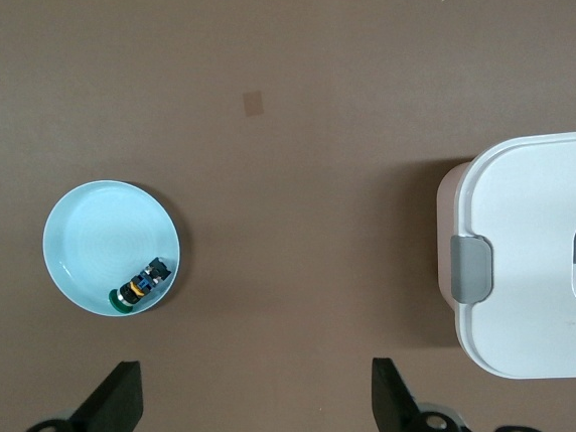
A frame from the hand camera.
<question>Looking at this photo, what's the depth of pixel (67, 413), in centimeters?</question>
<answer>57.6 cm.</answer>
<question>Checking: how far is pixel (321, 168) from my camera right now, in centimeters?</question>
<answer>51.0 cm.</answer>
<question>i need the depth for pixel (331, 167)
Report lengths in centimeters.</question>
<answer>50.9 cm.</answer>
